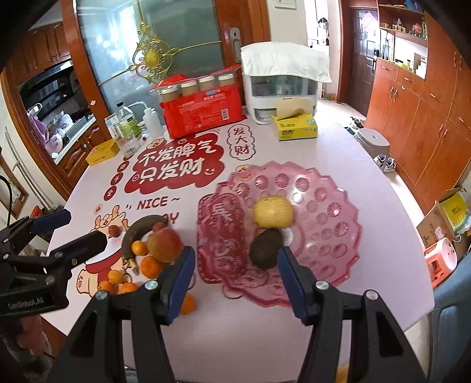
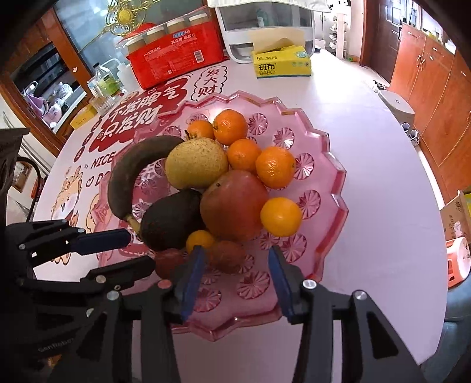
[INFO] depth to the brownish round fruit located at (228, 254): 14.8 centimetres
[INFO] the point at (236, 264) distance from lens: 14.7 centimetres
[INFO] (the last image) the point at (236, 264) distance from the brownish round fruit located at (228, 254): 1.0 centimetres
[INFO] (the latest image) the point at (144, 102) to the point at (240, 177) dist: 46.1 centimetres
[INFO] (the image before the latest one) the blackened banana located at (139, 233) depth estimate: 35.4 centimetres
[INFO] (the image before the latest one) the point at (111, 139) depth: 66.0 centimetres
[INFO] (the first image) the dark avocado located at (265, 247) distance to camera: 26.7 centimetres
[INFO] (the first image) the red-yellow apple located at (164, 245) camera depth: 29.1 centimetres
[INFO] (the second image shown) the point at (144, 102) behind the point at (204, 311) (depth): 29.6 centimetres
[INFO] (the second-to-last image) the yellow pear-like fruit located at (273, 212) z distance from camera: 29.7 centimetres
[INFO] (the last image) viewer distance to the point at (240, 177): 16.1 centimetres
